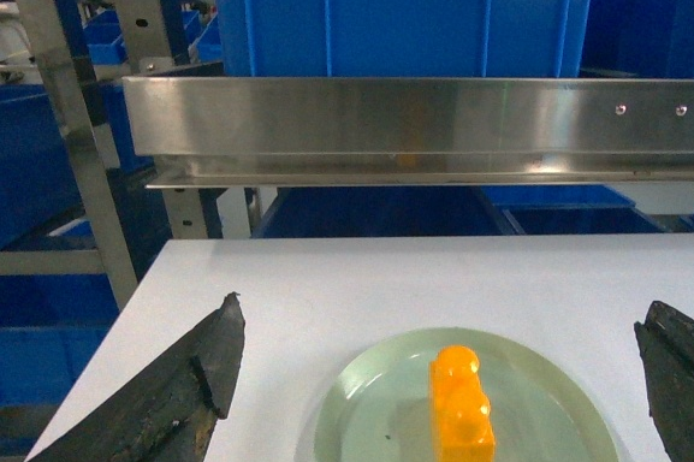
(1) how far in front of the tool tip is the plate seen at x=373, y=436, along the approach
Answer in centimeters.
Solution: 11.9cm more.
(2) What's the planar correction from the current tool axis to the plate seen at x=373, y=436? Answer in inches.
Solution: It's 0.9in to the left and 8.1in down in the gripper's frame.
